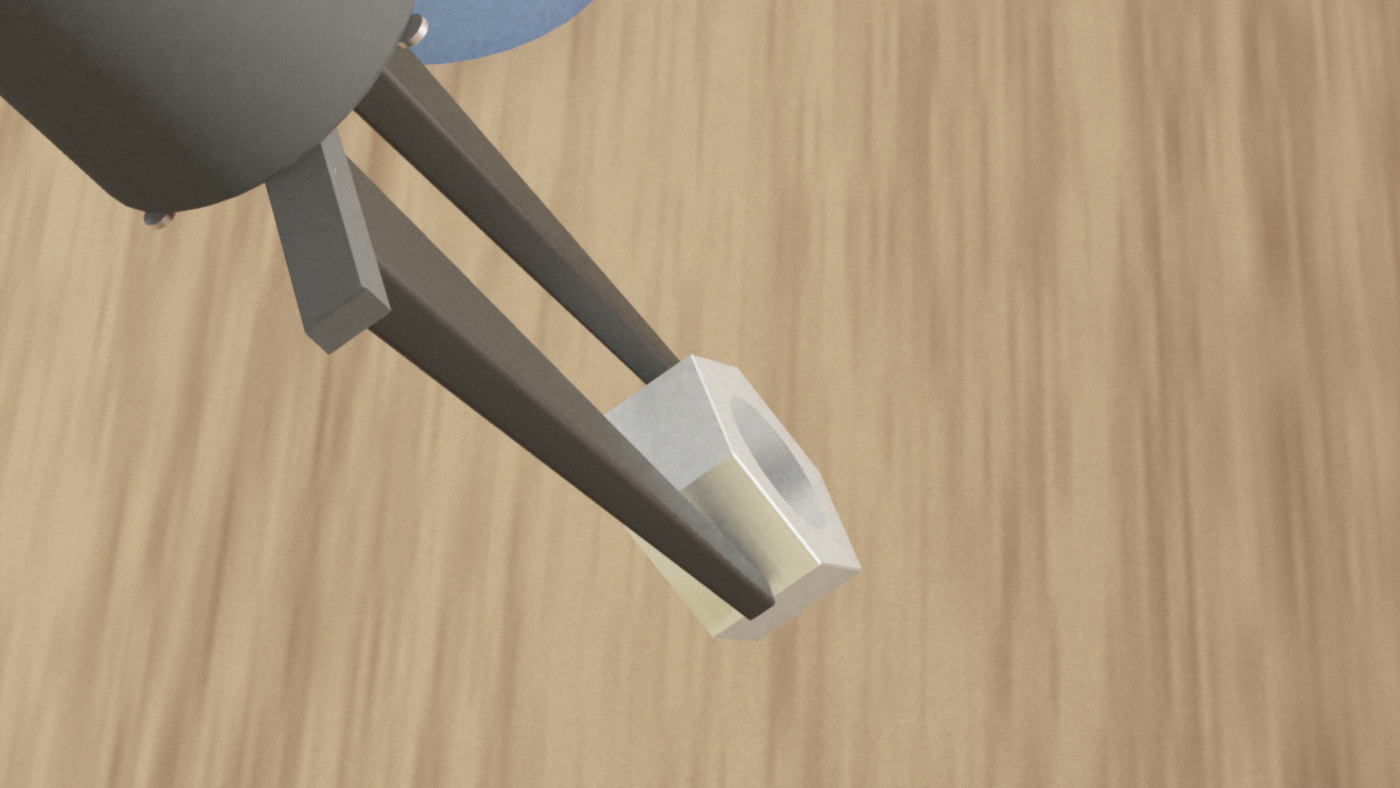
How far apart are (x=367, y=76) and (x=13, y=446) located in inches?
16.11

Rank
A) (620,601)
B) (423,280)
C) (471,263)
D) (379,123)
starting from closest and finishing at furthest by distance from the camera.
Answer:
(423,280)
(379,123)
(620,601)
(471,263)

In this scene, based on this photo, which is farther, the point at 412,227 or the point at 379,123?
the point at 379,123

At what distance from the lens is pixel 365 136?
1073 mm

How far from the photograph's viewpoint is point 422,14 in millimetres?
1079

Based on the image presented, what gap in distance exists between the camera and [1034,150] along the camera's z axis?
1.067 meters

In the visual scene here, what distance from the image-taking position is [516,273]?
104.1 cm

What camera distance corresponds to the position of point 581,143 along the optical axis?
3.513 ft

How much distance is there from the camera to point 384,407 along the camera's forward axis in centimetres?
101.2

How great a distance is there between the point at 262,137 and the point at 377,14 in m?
0.023

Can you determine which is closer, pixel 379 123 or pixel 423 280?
pixel 423 280

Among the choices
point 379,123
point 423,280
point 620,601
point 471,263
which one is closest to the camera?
point 423,280

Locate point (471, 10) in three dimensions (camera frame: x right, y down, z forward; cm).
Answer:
(-5.4, -9.0, 108.0)

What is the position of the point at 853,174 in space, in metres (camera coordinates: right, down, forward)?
(0.036, -0.051, 1.062)

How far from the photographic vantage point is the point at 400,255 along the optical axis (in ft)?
2.022

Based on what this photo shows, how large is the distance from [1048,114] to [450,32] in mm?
142

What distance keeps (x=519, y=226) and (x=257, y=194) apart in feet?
1.222

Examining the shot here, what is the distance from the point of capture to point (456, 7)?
1.079m

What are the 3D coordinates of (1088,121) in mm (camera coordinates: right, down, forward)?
(91, -64, 1074)

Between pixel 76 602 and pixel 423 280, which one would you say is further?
pixel 76 602

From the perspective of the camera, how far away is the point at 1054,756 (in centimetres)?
94.1

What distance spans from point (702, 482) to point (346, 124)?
0.404m

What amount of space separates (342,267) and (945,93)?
49.9 centimetres
